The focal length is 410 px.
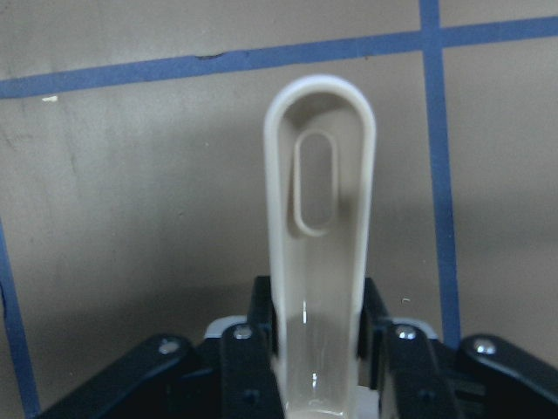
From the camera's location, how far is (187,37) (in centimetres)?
20.4

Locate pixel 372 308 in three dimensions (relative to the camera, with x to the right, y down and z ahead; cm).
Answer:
(2.8, 3.3, 13.3)

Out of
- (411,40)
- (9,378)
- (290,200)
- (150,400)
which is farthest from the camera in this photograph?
(9,378)

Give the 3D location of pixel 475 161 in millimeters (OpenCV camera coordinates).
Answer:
(98, -24, 211)

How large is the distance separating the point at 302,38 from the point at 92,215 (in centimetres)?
14.2

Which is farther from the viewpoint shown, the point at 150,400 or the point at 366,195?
the point at 366,195

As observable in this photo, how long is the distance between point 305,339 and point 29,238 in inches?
6.29

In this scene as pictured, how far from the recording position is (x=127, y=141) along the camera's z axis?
21.0 cm

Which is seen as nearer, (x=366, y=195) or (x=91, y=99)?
(x=366, y=195)

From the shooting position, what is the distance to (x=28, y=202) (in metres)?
0.214

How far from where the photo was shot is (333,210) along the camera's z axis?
0.152 meters

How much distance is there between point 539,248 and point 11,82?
0.943 feet

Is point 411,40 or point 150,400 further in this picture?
point 411,40

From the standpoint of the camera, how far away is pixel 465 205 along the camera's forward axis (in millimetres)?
214

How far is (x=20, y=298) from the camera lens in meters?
0.221

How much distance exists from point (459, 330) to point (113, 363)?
188 mm

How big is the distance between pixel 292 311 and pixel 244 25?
0.461 feet

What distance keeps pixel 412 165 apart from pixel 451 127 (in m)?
0.027

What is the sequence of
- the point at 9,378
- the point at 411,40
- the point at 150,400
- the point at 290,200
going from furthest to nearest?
the point at 9,378 > the point at 411,40 > the point at 290,200 > the point at 150,400

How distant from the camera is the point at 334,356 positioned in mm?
155

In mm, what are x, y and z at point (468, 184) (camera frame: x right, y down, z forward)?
(95, -12, 212)

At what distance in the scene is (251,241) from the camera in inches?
8.52

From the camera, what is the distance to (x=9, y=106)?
0.682 feet
